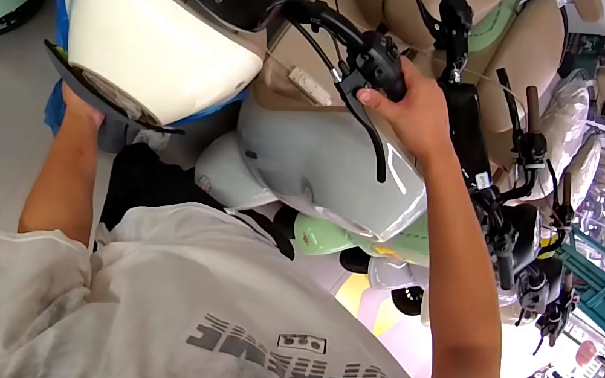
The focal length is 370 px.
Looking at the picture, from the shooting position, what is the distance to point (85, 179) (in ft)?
1.40

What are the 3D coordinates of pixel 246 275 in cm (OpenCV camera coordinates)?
(-5.6, 9.1, 38.0)

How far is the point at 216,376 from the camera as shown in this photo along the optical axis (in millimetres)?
219

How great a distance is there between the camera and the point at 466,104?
24.09 inches

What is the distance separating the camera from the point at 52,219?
1.117 feet

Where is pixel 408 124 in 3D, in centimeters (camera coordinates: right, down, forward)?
(13.4, -7.5, 44.5)

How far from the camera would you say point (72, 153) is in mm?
430

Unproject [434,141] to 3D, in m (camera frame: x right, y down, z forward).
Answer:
(0.167, -0.054, 0.441)

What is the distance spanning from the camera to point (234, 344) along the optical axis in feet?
0.84

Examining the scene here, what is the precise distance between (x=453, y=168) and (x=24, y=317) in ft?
1.51

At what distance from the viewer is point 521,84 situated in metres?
1.00

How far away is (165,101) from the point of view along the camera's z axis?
52.0 centimetres

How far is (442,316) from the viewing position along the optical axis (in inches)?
15.85
